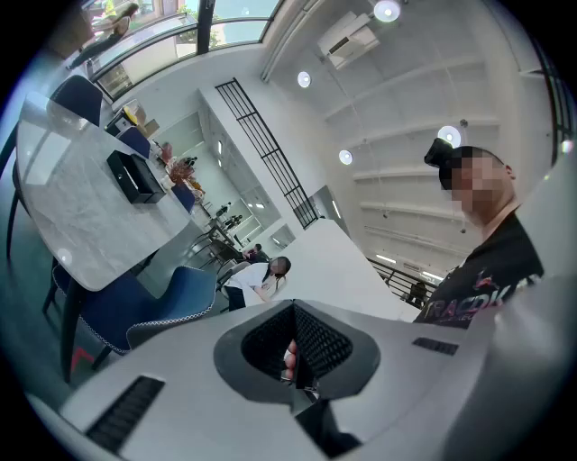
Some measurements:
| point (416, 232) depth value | 4.5 m |
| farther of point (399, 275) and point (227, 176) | Point (227, 176) |
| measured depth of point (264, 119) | 3.6 m |
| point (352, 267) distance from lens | 3.0 m |
